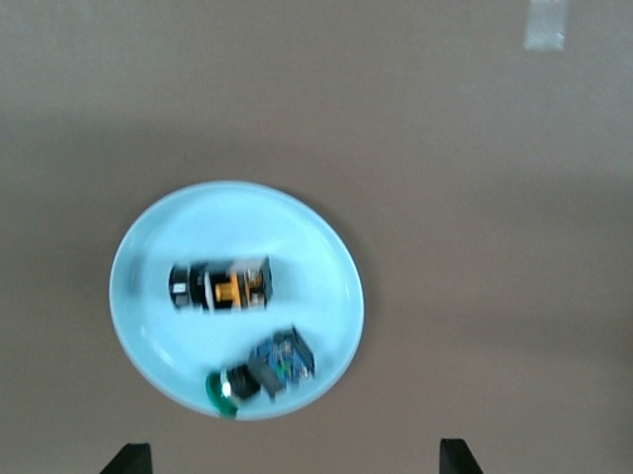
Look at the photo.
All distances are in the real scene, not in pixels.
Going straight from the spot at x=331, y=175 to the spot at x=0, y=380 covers 0.32 m.
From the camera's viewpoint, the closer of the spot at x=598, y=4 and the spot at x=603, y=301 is the spot at x=598, y=4.
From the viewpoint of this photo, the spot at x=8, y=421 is 0.41 m away.
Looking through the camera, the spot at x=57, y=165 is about 0.35 m away.
